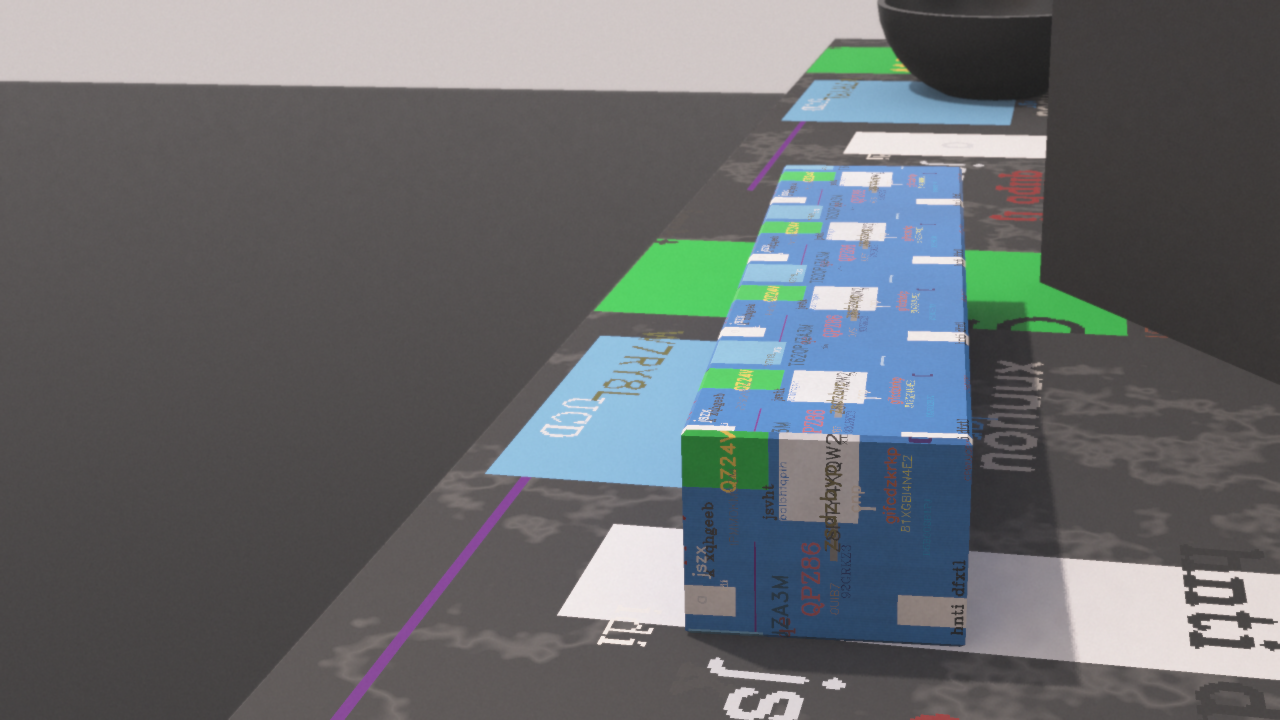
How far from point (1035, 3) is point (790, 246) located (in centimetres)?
42.9

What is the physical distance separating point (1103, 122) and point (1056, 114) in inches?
0.77

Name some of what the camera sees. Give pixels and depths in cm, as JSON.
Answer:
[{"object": "bowl", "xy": [973, 45], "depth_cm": 68.7}]

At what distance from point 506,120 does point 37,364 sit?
2.149 meters

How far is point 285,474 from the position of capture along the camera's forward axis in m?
2.495

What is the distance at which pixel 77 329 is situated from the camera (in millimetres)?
3178

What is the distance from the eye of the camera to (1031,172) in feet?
1.947

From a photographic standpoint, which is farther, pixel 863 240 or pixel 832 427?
pixel 863 240

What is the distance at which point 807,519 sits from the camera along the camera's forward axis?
0.909ft

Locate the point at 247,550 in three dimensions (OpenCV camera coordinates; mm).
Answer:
(-506, 246, 2255)

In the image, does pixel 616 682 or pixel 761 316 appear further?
pixel 761 316

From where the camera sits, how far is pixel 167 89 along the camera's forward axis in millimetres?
5566

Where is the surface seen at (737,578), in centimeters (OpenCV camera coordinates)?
(1.6, 3.5, 28.3)

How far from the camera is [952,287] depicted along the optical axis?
1.133 ft

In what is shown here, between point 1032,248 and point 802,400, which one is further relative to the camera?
point 1032,248

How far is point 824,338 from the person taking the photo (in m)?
0.317

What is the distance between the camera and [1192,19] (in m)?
0.399
